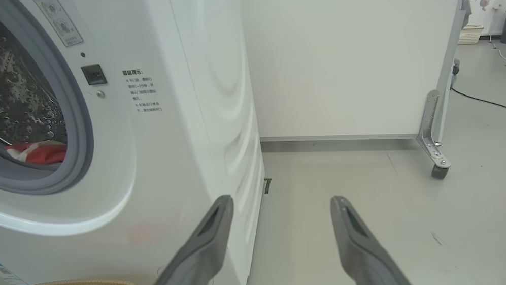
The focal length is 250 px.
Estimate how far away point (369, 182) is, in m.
0.786
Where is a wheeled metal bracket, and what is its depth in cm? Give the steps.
Position in the image: (442, 164)
Endpoints: (425, 101), (437, 177)
Apparent span = sqrt((437 - 425)^2 + (177 - 101)^2) = 77 px
Real span ≈ 24.8 cm
Distance from the camera = focal length * real span / apparent span = 250 * 24.8 / 77 = 80.5 cm
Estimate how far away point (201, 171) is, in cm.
31.8
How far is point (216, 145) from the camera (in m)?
0.370
